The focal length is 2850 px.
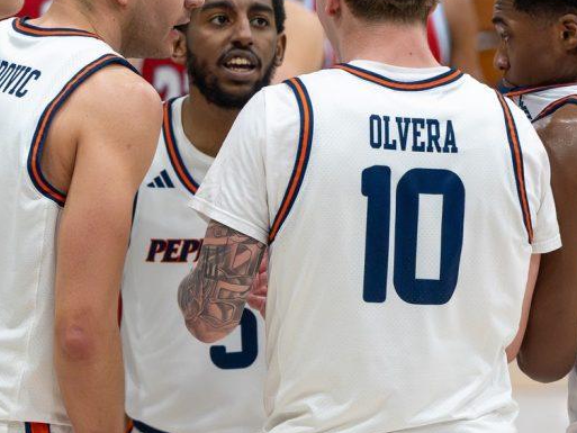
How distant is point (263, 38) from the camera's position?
631cm

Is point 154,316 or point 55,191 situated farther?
point 154,316

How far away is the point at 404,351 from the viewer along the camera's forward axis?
4808mm

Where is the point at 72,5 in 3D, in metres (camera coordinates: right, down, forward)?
(-0.40, -0.39, 5.25)

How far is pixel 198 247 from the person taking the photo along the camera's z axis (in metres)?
5.99

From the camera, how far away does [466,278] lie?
192 inches

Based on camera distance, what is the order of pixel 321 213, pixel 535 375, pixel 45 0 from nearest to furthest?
pixel 321 213 → pixel 535 375 → pixel 45 0

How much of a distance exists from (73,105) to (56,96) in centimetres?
4

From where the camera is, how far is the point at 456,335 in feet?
16.0

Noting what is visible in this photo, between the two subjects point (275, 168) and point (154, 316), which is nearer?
point (275, 168)

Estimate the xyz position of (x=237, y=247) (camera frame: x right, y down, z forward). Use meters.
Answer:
(-0.09, 0.05, 4.92)

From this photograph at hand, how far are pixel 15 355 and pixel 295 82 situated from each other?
2.23 ft

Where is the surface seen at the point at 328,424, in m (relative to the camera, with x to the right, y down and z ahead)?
(0.07, 0.35, 4.81)

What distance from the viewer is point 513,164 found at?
4.92 meters

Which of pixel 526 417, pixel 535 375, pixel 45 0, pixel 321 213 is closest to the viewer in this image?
pixel 321 213

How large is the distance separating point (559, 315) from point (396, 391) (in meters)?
0.69

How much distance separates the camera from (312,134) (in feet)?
15.7

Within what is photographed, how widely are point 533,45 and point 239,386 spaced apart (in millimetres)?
1001

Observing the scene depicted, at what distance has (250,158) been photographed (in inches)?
190

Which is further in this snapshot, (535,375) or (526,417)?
(526,417)

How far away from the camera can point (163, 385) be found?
238 inches

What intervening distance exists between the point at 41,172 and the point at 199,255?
1.18 ft

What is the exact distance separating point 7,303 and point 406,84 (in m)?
0.79
